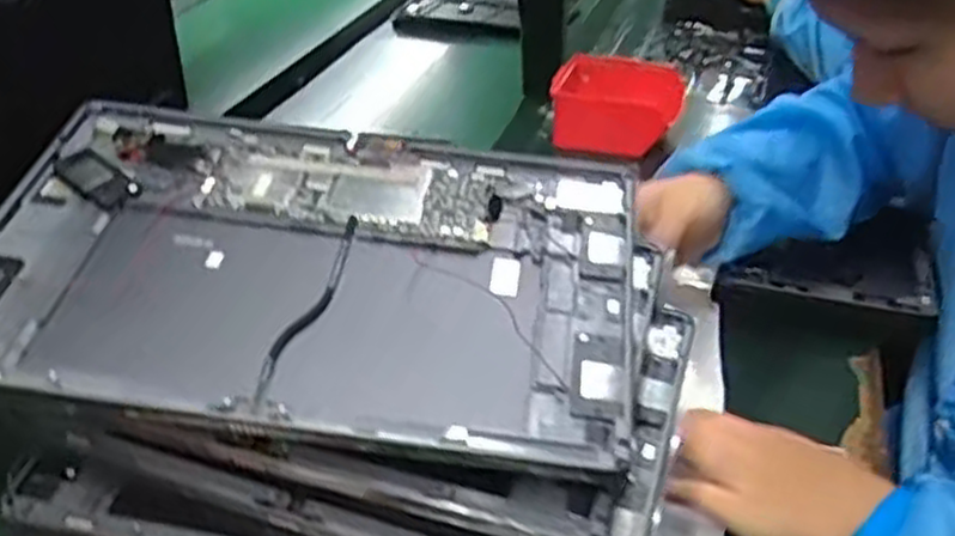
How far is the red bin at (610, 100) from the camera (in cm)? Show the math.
Edge pixels: (550, 94), (686, 94)
Actual size ≈ 14.8 cm
Size in pixels = 686 - 550 = 136 px
Focal length ≈ 950 px
Depth = focal length · actual size / size in pixels = 950 · 14.8 / 136 = 103.4 cm
